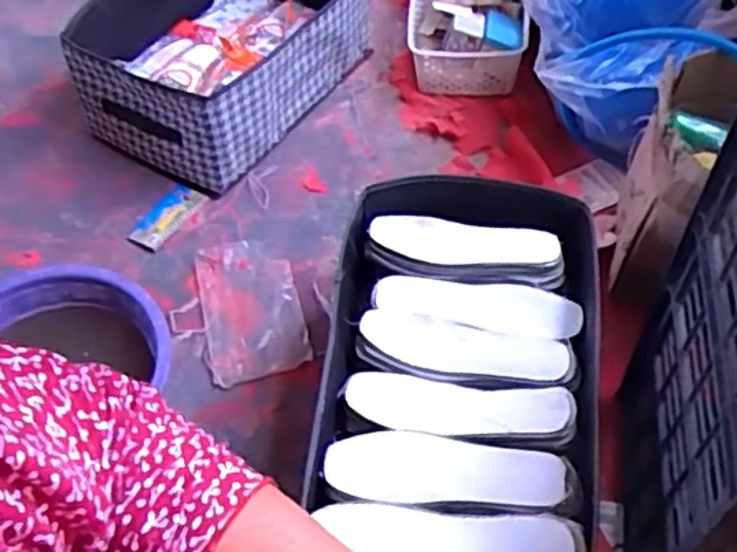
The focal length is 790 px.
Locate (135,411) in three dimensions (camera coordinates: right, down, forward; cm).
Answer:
(-11.4, 6.6, 38.7)

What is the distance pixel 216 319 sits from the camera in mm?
1057

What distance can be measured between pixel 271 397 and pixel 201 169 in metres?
0.382

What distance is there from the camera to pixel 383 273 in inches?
36.77

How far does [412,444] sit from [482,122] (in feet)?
2.176

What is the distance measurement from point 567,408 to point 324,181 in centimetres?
57.8

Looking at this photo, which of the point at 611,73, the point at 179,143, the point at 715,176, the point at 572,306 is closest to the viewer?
the point at 715,176

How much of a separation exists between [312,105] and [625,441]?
28.29 inches

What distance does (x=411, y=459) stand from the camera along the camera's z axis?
2.466ft

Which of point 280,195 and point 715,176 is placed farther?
point 280,195

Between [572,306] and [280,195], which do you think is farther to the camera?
[280,195]

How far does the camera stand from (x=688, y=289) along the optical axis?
73.4cm

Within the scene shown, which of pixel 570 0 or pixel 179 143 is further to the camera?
pixel 179 143

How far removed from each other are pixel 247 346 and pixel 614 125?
59.1cm

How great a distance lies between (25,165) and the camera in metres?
1.310

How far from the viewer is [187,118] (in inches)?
43.71

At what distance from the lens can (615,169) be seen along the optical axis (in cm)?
119.1

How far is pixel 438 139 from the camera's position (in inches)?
49.36

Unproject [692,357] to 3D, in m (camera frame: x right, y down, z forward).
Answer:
(0.286, 0.072, 0.701)

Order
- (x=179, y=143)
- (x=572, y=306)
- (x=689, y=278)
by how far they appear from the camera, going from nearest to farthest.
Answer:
(x=689, y=278) → (x=572, y=306) → (x=179, y=143)

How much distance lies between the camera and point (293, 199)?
121.1 cm

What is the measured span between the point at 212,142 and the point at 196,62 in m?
0.275

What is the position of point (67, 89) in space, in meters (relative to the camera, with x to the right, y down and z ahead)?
(-0.534, -0.330, 1.385)
